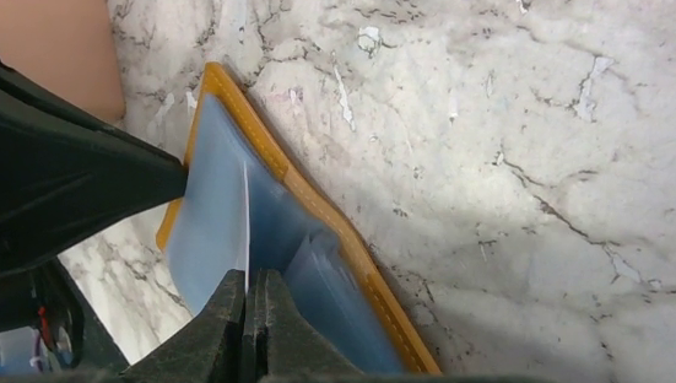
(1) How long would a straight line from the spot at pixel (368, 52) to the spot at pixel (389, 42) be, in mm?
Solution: 7 mm or so.
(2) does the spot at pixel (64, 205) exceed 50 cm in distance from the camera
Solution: no
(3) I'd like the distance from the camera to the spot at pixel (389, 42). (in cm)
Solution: It's about 13.9 cm away.
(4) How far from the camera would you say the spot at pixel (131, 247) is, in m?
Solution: That's 0.286 m.
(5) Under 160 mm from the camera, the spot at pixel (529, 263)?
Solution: yes
